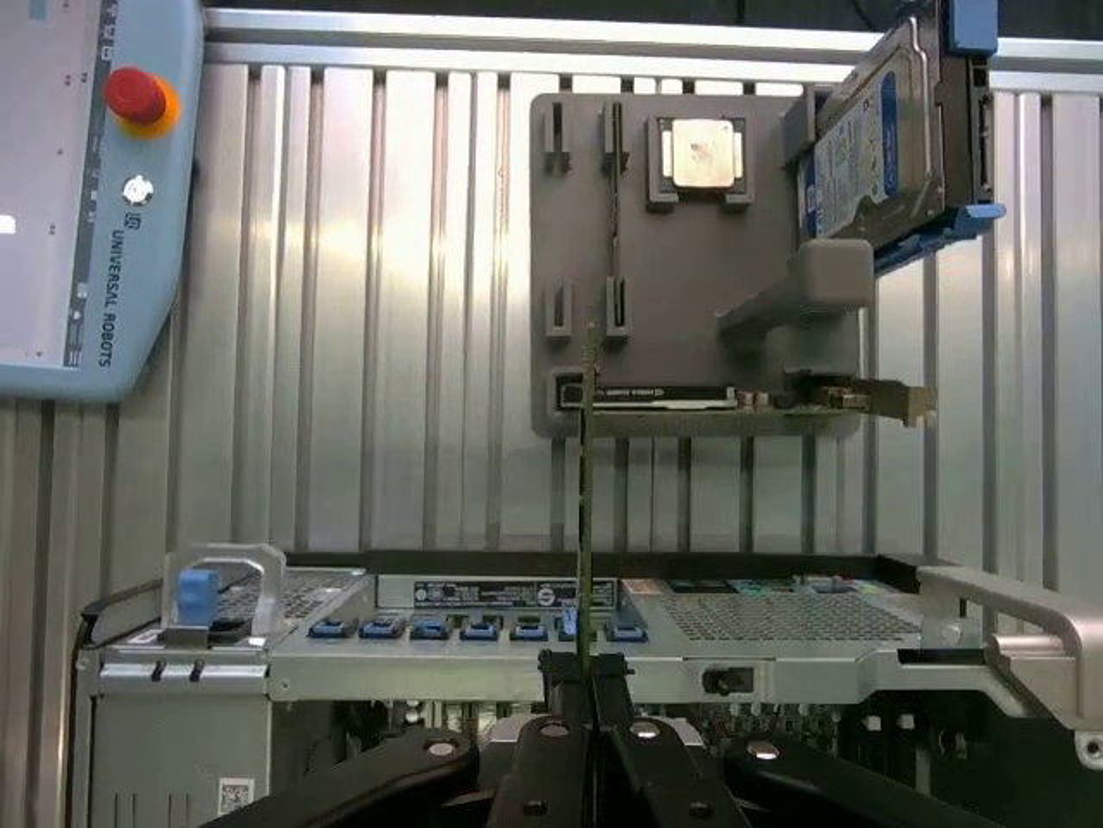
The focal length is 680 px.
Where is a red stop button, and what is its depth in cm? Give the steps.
Pixel: (135, 99)
Edge pixels: (124, 119), (148, 73)
Apparent size = √((148 - 124)² + (119 - 73)²) = 52 px
Actual size ≈ 2.9 cm
Distance = focal length × actual size / apparent size = 680 × 2.9 / 52 = 37.9 cm
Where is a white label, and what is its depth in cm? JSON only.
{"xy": [235, 792], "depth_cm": 25.4}
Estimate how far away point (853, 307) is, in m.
0.29
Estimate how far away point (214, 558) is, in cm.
28.6
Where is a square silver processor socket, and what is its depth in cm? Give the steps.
Pixel: (702, 150)
Edge pixels: (662, 154), (741, 154)
Apparent size = 741 - 662 = 79 px
Actual size ≈ 4.9 cm
Distance = focal length × actual size / apparent size = 680 × 4.9 / 79 = 42.2 cm
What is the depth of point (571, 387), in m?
0.35
